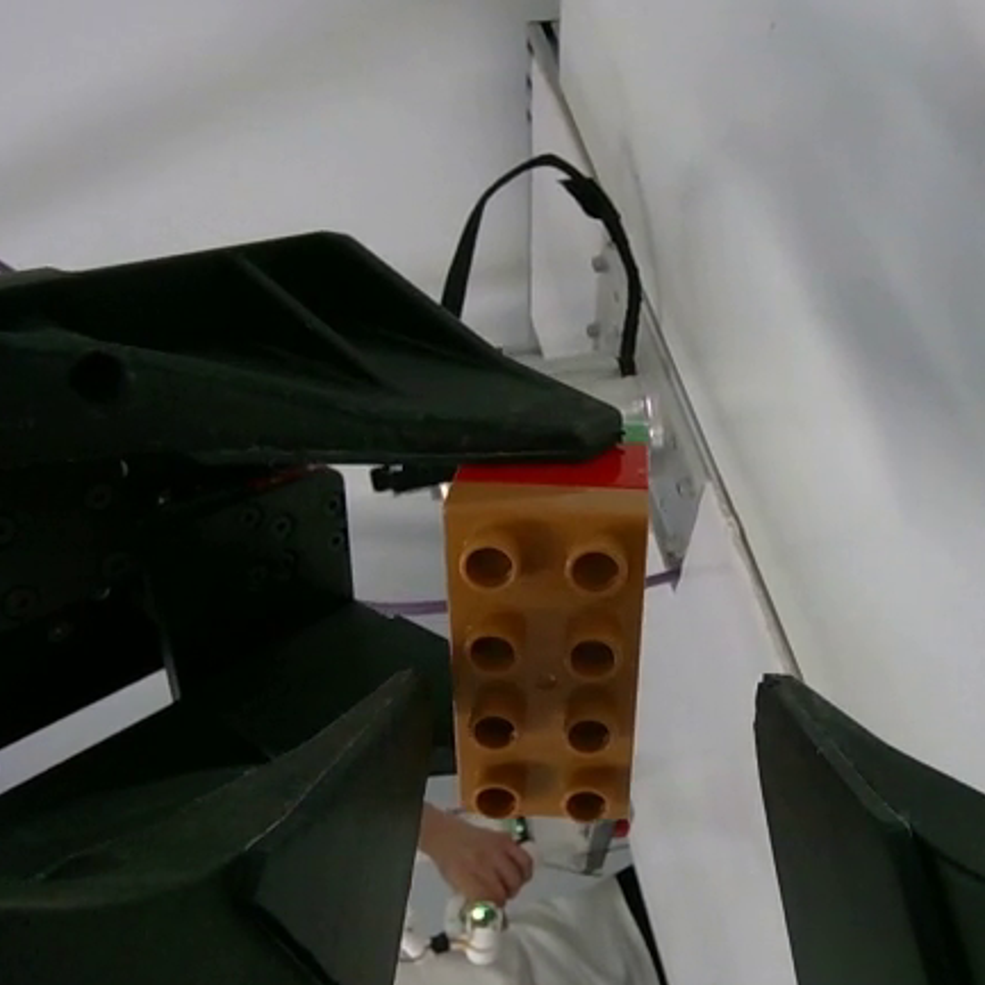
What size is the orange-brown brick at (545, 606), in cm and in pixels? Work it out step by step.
True size ≈ 6.2 cm
Opposite edges: (545, 467), (545, 815)
Apparent size = 815 - 467 = 348 px
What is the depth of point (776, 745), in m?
0.133
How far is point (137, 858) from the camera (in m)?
0.073
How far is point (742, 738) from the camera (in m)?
0.501
